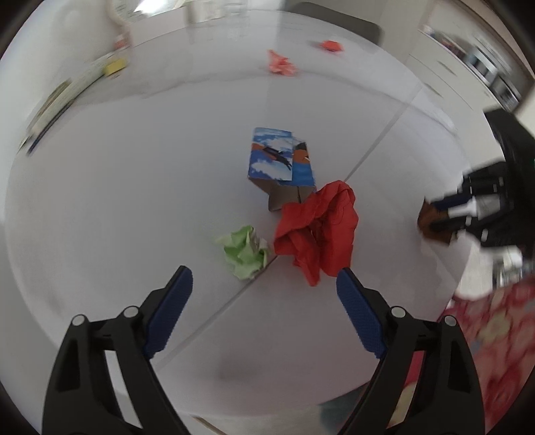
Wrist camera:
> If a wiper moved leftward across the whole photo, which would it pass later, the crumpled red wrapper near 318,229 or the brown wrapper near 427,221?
the crumpled red wrapper
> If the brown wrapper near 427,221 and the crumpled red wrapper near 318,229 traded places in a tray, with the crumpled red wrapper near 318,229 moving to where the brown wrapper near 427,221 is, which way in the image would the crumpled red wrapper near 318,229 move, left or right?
right
